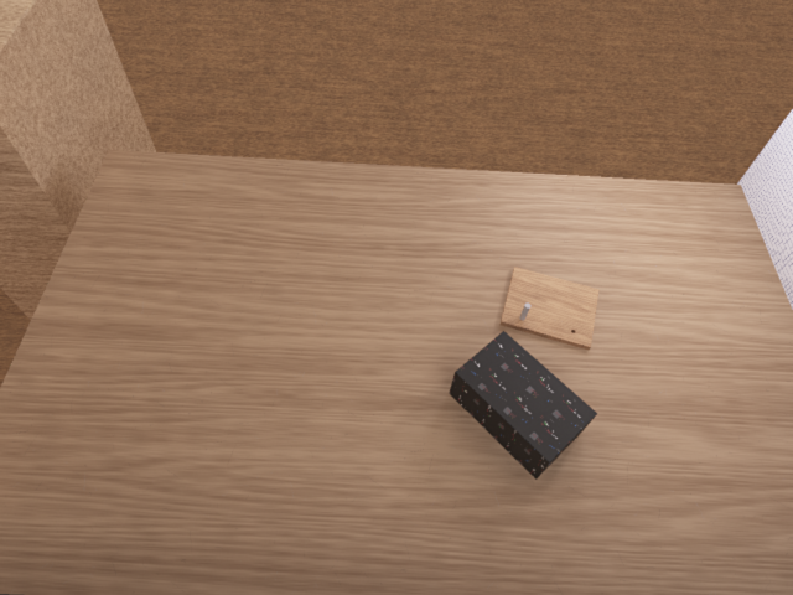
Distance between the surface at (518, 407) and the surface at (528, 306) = 24.2 centimeters
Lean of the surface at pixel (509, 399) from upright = 90 degrees
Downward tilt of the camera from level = 56 degrees
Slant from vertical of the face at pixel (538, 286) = 90 degrees
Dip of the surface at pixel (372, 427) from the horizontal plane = 0 degrees
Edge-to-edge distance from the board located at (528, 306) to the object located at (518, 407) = 7.2 centimeters
